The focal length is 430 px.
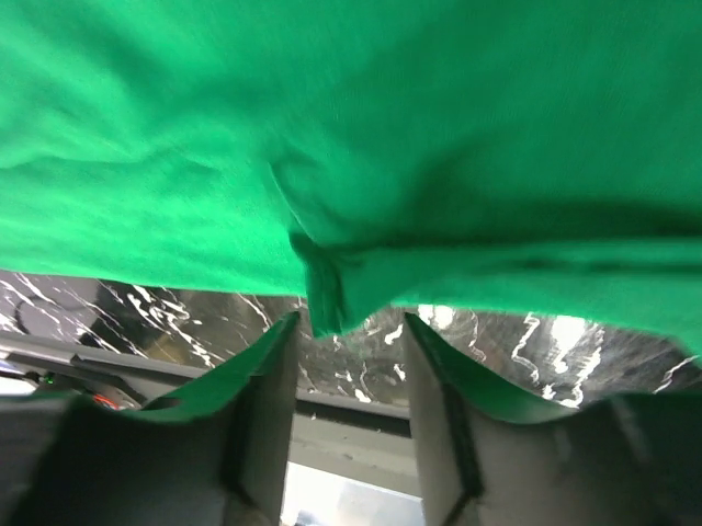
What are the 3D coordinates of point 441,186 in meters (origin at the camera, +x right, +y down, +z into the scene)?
(0.024, -0.023, 0.120)

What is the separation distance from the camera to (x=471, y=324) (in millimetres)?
172

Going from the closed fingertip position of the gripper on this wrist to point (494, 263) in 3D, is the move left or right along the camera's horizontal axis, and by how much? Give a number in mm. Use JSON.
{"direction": "right", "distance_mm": 43}

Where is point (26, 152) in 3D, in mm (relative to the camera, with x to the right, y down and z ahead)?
(-132, -46, 170)

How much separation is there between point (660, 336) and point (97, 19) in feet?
0.648

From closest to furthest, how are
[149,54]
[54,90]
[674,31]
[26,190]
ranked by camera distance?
1. [674,31]
2. [149,54]
3. [54,90]
4. [26,190]

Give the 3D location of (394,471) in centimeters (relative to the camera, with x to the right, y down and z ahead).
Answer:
(3.0, 16.0, 33.4)

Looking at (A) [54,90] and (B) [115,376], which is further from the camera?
(B) [115,376]

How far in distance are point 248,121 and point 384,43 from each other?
4.7 cm

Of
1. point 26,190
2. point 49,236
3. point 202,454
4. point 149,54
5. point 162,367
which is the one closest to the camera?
point 202,454

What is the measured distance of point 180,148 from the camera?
140 mm

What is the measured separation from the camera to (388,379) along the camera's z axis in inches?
9.09

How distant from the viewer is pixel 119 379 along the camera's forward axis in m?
0.411

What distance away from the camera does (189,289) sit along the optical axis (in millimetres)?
231

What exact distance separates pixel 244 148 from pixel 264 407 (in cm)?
7.8

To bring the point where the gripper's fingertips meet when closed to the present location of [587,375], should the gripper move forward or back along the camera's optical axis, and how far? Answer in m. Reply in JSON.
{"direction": "forward", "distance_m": 0.023}

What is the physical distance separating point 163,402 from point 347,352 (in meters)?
0.152

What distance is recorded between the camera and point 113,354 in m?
0.367

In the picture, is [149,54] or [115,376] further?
[115,376]

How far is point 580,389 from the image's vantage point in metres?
0.180

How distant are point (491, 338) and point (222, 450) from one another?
132 mm

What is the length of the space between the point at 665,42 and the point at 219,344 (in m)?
0.257

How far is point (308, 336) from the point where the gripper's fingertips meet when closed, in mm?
80

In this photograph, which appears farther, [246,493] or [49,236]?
[49,236]

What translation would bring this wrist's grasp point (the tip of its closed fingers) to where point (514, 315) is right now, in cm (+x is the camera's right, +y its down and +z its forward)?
(6.1, -0.2, 1.0)

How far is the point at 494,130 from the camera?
103mm

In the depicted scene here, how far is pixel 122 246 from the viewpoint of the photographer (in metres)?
0.207
